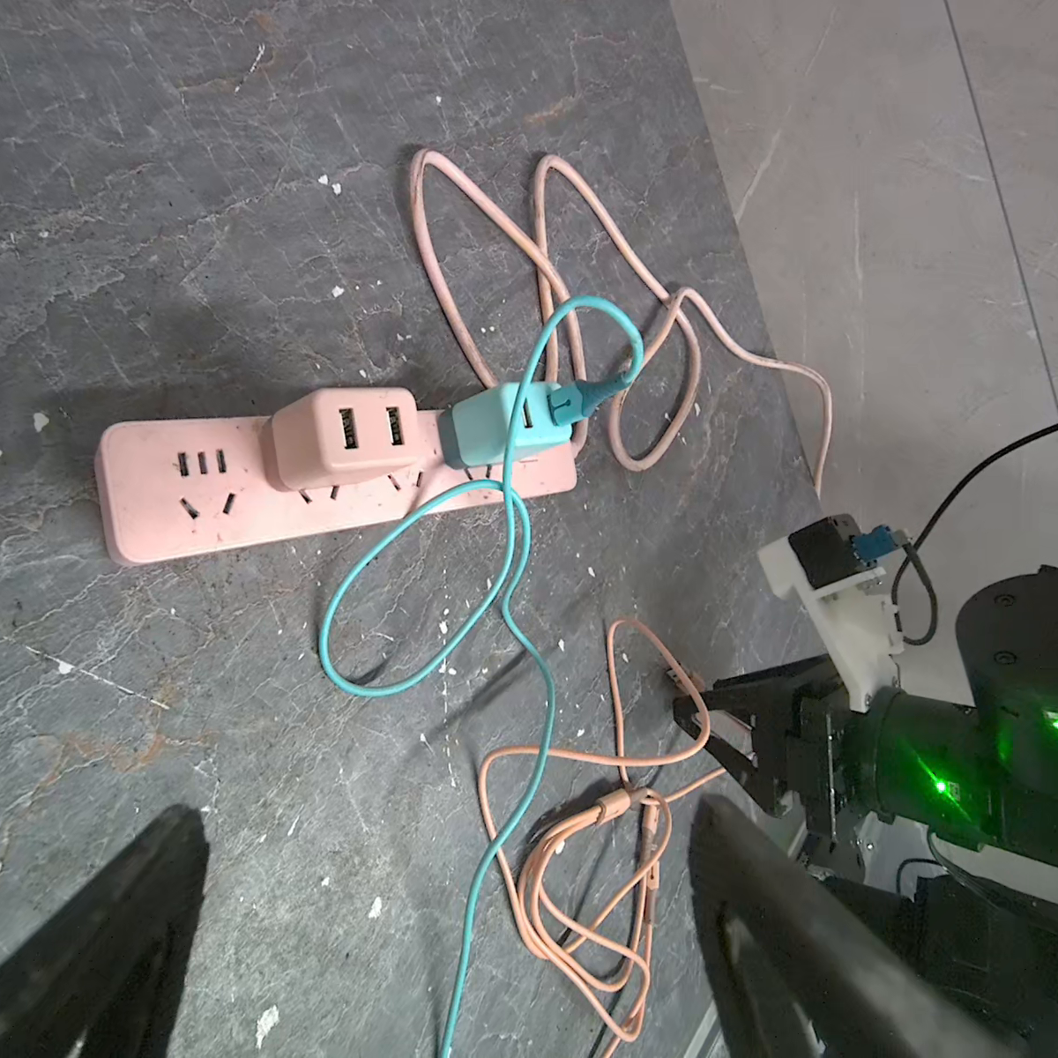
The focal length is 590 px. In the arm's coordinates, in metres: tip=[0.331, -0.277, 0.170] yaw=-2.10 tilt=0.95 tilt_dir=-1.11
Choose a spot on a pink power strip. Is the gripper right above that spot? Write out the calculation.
Pink power strip: at (189, 512)
Spot straight below the gripper: (189, 756)
Gap right in the image ≈ -0.015 m
Gap up in the image ≈ 0.076 m
Image right, in the arm's axes = (cos(yaw), sin(yaw)) = (cos(-2.10), sin(-2.10)) = (-0.505, -0.863)
Image up, in the arm's axes = (-sin(yaw), cos(yaw)) = (0.863, -0.505)
Move = gap right × image right + gap up × image up = -0.015 × (-0.505, -0.863) + 0.076 × (0.863, -0.505) = (0.073, -0.025) m
Goal = tip + move = (0.331, -0.277) + (0.073, -0.025) = (0.404, -0.302) m
Distance to move = √(0.073² + (-0.025)²) = 0.077 m
Lined up (within 0.02 m)? 0.077 ≥ 0.02, so no
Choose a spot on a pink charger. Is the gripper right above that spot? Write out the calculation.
Pink charger: at (344, 440)
Spot straight below the gripper: (189, 756)
Gap right in the image ≈ 0.018 m
Gap up in the image ≈ 0.093 m
Image right, in the arm's axes = (cos(yaw), sin(yaw)) = (cos(-2.10), sin(-2.10)) = (-0.505, -0.863)
Image up, in the arm's axes = (-sin(yaw), cos(yaw)) = (0.863, -0.505)
Move = gap right × image right + gap up × image up = 0.018 × (-0.505, -0.863) + 0.093 × (0.863, -0.505) = (0.071, -0.062) m
Goal = tip + move = (0.331, -0.277) + (0.071, -0.062) = (0.402, -0.339) m
Distance to move = √(0.071² + (-0.062)²) = 0.094 m
Lined up (within 0.02 m)? 0.094 ≥ 0.02, so no
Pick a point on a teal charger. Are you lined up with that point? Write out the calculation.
Teal charger: at (488, 434)
Spot straight below the gripper: (189, 756)
Gap right in the image ≈ 0.090 m
Gap up in the image ≈ 0.116 m
Image right, in the arm's axes = (cos(yaw), sin(yaw)) = (cos(-2.10), sin(-2.10)) = (-0.505, -0.863)
Image up, in the arm's axes = (-sin(yaw), cos(yaw)) = (0.863, -0.505)
Move = gap right × image right + gap up × image up = 0.090 × (-0.505, -0.863) + 0.116 × (0.863, -0.505) = (0.055, -0.136) m
Goal = tip + move = (0.331, -0.277) + (0.055, -0.136) = (0.386, -0.413) m
Distance to move = √(0.055² + (-0.136)²) = 0.147 m
Lined up (within 0.02 m)? 0.147 ≥ 0.02, so no
